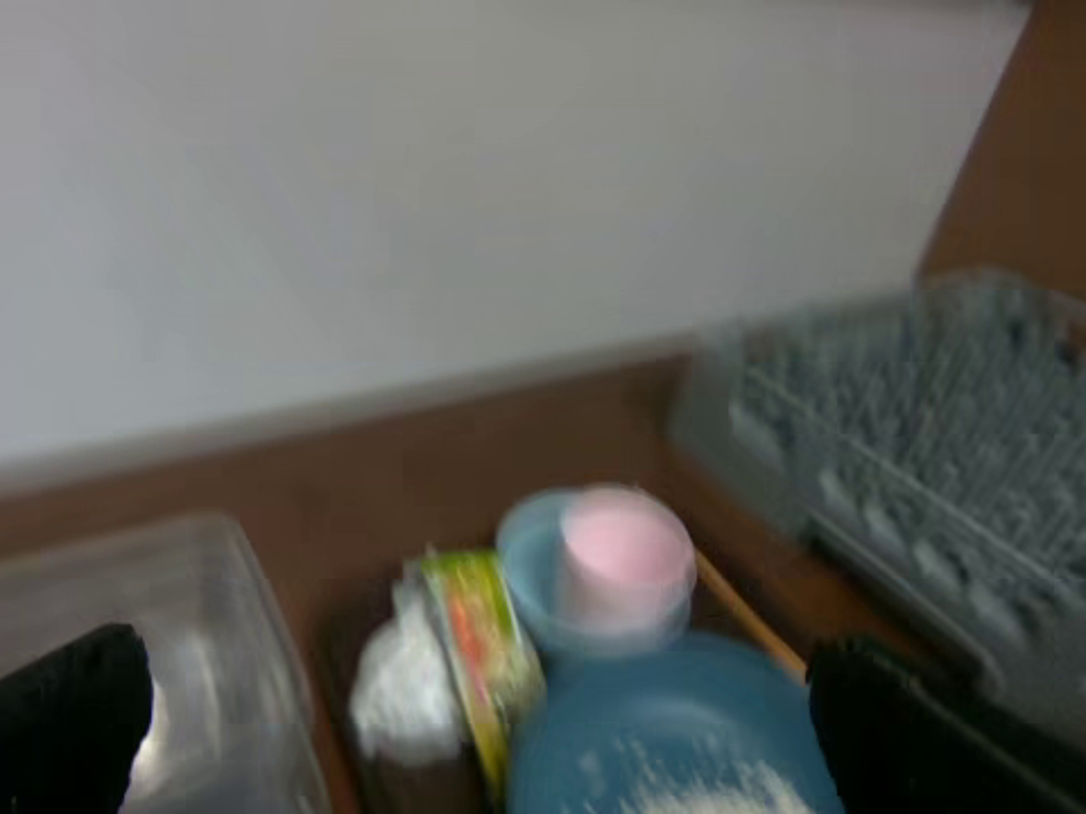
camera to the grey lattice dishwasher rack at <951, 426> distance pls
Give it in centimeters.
68.7 centimeters
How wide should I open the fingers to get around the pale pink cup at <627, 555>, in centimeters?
7.6 centimeters
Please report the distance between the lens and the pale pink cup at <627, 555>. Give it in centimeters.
43.3 centimeters
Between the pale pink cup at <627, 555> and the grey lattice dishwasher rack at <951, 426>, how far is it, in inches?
17.4 inches
